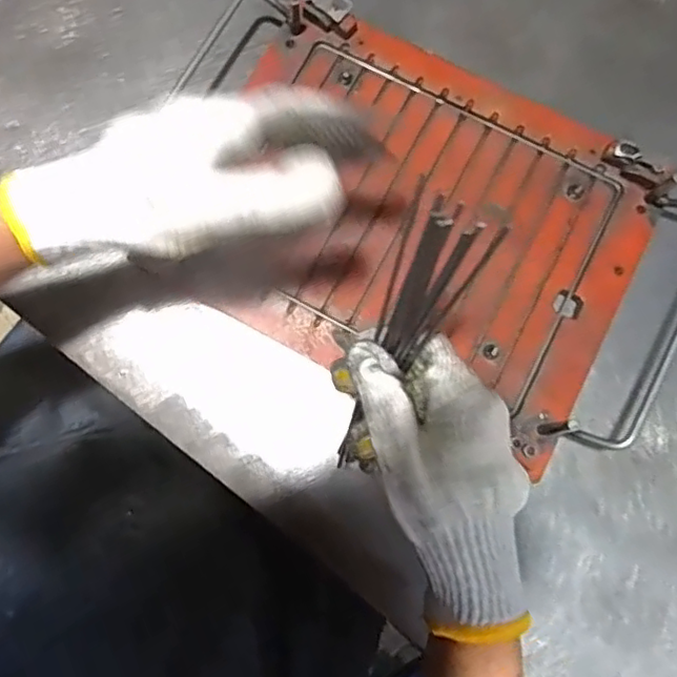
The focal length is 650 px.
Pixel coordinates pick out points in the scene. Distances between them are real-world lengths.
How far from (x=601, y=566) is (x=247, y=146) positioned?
0.341 metres

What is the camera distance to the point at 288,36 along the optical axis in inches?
18.38

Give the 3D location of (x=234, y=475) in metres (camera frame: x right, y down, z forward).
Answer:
(-0.070, 0.091, 0.434)

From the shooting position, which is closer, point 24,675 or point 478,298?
point 24,675

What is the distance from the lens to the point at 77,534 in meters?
0.306

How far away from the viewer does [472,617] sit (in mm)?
299

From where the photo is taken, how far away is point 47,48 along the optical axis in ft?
1.544

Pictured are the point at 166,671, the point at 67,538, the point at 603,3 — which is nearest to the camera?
the point at 166,671

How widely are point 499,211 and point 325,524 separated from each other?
0.784 ft

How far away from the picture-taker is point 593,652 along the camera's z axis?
0.422m

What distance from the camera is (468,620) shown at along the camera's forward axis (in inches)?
11.77

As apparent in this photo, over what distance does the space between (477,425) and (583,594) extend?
193 millimetres

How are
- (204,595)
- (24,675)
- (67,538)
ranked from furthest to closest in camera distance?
1. (204,595)
2. (67,538)
3. (24,675)

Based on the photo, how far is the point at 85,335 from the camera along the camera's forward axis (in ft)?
1.454

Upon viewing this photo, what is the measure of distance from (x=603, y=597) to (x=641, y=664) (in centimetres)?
4.2

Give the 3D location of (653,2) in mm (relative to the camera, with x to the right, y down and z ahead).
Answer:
(246, -263, 506)

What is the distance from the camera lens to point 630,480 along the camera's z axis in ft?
1.435

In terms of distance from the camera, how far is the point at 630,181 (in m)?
0.457

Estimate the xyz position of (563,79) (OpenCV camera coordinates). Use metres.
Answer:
(0.165, -0.191, 0.475)

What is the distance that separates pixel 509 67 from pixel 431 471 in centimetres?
31.9

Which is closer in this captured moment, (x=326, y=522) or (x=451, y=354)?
(x=451, y=354)

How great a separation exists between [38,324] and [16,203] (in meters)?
0.185

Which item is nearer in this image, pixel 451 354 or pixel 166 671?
pixel 166 671
